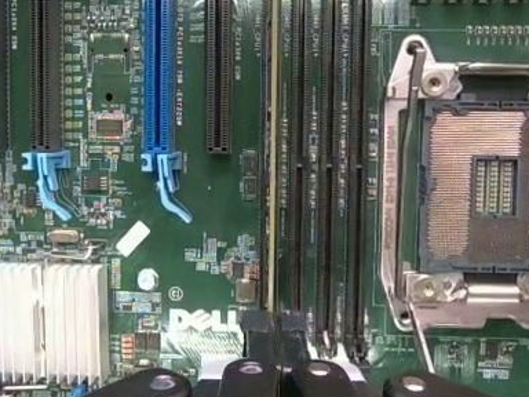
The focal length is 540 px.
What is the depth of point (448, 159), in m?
0.187
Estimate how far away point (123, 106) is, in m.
0.194
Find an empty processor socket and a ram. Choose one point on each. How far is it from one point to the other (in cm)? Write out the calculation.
Empty processor socket: pixel (495, 186), depth ≈ 18.7 cm
Ram: pixel (273, 109), depth ≈ 18.7 cm
Gap across the image ≈ 8.1 cm
Depth gap = 18.7 − 18.7 = 0.0 cm
Total distance = √(gap across the image² + depth gap²) = √(8.1² + 0.0²) = 8.1 cm
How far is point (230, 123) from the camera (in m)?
0.190
